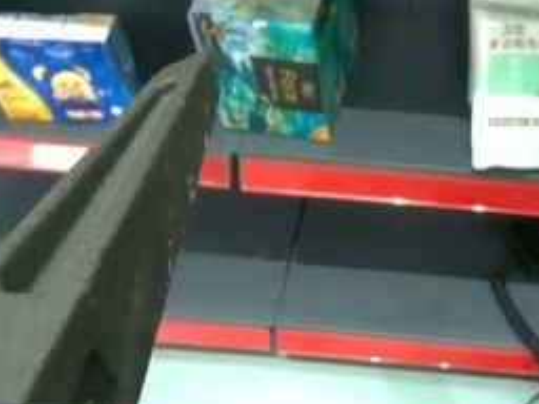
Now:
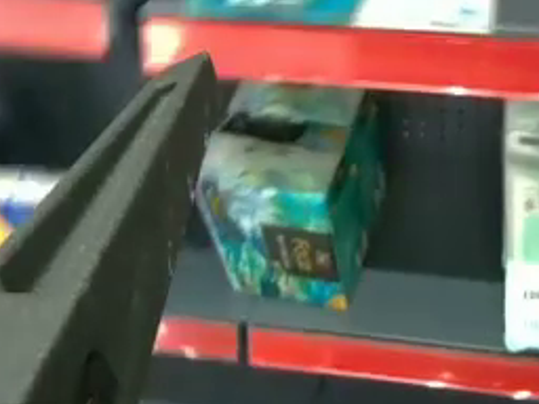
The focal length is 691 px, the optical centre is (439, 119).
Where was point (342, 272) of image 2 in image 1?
[325, 104]
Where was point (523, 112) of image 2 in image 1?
out of view
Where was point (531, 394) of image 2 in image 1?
[490, 208]
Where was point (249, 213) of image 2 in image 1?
[240, 45]
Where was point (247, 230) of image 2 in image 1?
[238, 63]
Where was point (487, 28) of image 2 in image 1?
out of view
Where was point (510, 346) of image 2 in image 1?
[476, 165]
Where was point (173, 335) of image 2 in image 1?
hidden
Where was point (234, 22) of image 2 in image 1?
out of view
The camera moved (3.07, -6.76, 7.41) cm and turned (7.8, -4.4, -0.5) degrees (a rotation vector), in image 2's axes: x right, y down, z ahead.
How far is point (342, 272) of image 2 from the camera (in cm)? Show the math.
Same point in image 1: (325, 104)
Lens distortion: small
Without the rotation = (325, 104) rotated by (-7.8, 4.4, 0.5) degrees = (378, 197)
Shift in y = 197 - 272 = -75 px
Pixels from centre = 197 - 119 = 78 px
Depth = (focal length · move down - pixels from centre · move ahead) / shift = (691 · (-6.76) - 78 · 7.41) / (-75) = (-4671.16 - 577.98) / (-75) = -5249.14 / (-75) = 70.0 cm
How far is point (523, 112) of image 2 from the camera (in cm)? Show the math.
Same point in image 1: out of view, so can't triangulate
Estimated depth ≈ 79.6 cm
